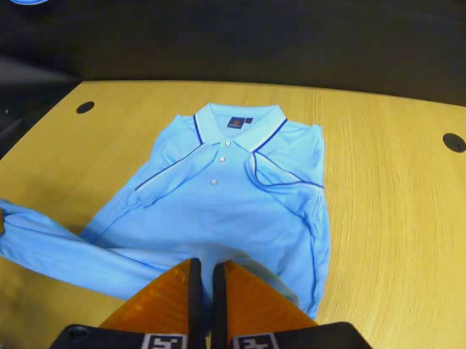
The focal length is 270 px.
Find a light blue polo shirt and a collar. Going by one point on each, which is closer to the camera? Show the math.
Light blue polo shirt: at (220, 204), depth: about 35.7 cm
Collar: at (268, 119), depth: about 46.1 cm
Compare the depths: 35.7 < 46.1
Closer: light blue polo shirt
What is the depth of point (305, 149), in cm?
39.9
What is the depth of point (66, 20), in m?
0.51
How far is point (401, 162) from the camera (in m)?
0.33
